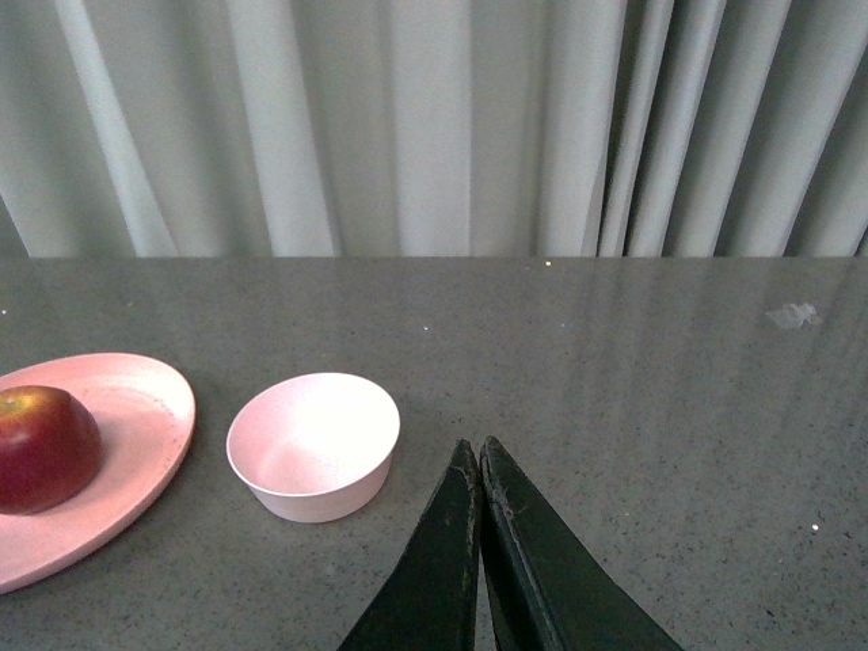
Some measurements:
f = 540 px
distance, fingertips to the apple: 37.1 cm
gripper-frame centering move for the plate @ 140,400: 26.3 cm left, 21.4 cm down
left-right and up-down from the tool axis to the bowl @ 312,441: 10.5 cm left, 21.7 cm down
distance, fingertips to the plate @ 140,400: 44.9 cm
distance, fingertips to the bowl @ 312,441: 34.6 cm
